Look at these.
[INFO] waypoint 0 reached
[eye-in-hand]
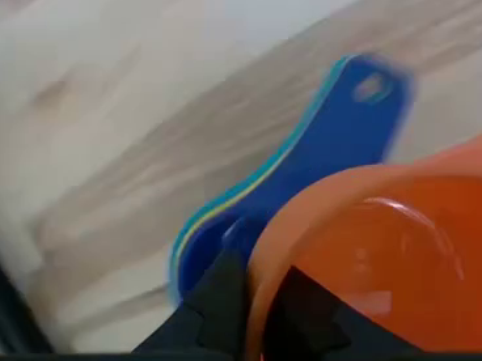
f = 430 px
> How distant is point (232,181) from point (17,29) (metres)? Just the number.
0.156
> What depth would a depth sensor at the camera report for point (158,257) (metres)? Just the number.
0.250
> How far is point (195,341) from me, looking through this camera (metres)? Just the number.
0.060
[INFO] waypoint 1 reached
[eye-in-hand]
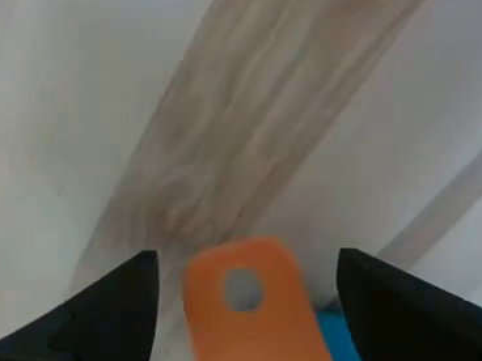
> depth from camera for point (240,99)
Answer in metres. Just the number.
0.120
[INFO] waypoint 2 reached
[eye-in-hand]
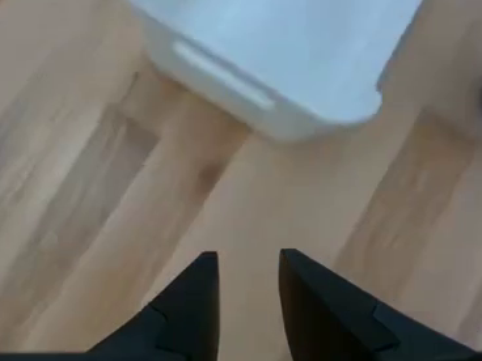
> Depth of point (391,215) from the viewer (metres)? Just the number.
0.276
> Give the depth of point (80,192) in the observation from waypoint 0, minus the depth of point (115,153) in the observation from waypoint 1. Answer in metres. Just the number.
0.130
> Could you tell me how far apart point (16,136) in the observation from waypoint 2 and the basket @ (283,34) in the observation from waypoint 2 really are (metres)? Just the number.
0.175
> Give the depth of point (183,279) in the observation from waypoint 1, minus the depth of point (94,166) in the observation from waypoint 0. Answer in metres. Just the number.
-0.109
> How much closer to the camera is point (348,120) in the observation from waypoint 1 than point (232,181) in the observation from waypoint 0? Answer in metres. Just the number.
0.105
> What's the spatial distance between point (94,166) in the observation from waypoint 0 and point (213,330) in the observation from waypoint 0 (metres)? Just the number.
0.206
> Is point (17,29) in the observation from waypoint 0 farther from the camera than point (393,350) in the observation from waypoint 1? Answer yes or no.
Yes.
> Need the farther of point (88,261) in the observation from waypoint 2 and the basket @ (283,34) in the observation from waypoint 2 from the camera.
basket @ (283,34) in the observation from waypoint 2
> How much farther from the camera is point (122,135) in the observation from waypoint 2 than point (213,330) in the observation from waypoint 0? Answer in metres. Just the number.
0.181
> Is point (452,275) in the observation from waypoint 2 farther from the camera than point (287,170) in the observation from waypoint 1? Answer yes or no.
Yes.
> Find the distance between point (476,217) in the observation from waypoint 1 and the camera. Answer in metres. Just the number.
0.145
